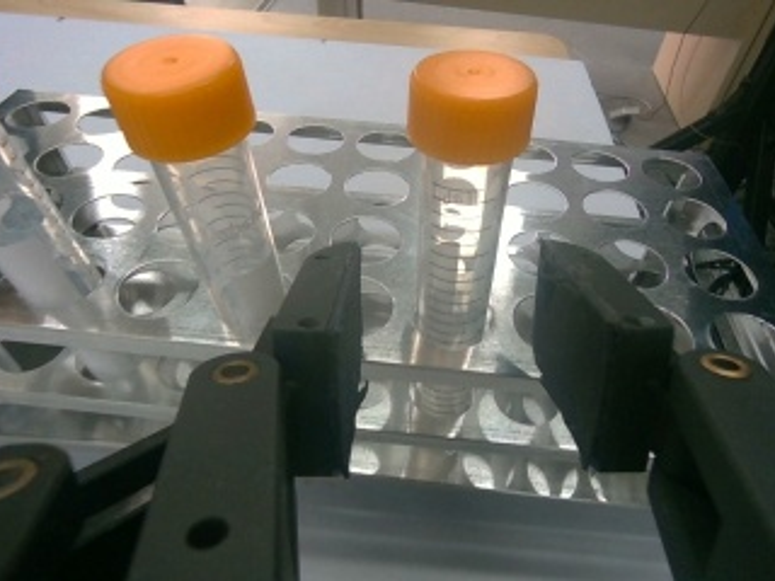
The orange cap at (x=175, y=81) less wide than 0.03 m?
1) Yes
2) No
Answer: 1
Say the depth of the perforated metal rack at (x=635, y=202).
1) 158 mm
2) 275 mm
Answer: 1
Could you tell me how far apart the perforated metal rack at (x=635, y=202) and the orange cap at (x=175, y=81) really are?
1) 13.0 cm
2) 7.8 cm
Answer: 1
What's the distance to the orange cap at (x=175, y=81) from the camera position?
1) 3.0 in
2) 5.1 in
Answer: 1
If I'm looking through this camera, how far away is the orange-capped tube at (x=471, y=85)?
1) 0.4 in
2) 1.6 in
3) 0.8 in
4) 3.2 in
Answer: 4
